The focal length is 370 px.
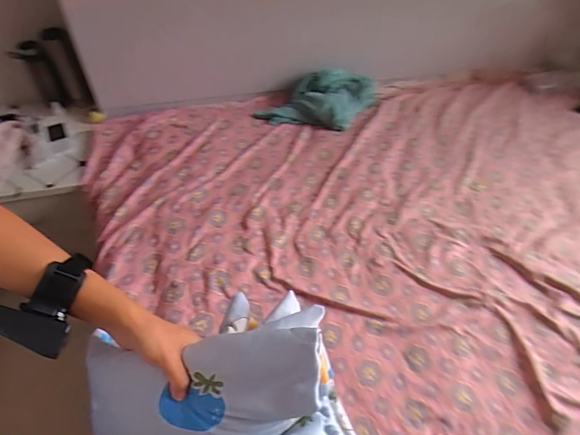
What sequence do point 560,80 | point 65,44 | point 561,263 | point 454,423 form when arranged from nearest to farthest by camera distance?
point 454,423 → point 561,263 → point 65,44 → point 560,80

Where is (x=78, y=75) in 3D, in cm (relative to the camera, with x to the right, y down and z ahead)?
(-61.4, -41.4, 107.8)

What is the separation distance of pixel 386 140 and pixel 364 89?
6.20 inches

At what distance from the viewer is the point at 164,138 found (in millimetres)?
1060

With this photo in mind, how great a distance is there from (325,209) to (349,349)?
1.137 ft

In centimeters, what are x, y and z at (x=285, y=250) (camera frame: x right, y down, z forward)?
(-1.2, 7.7, 87.4)

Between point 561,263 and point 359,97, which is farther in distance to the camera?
point 359,97

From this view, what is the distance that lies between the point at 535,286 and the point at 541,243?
0.131 metres

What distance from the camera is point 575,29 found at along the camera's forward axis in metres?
1.230

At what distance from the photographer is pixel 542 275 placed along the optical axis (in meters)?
0.856

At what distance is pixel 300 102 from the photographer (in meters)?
1.103

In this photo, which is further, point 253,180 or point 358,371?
point 253,180

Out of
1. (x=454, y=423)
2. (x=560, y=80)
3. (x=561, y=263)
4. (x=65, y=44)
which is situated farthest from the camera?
(x=560, y=80)

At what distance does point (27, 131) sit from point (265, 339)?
1040 millimetres

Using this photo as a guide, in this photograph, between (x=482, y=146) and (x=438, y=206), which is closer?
(x=438, y=206)

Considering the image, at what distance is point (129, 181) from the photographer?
0.987 metres

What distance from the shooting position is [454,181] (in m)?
1.011

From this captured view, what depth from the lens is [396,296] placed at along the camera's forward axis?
2.657 feet

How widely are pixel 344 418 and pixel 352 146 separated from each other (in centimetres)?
71.0

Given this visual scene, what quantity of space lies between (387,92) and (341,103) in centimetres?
20.4

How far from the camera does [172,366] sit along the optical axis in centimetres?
38.7

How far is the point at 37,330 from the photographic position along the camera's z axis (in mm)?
363

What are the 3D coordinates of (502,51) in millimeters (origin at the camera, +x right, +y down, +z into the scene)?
(698, -544, 1217)
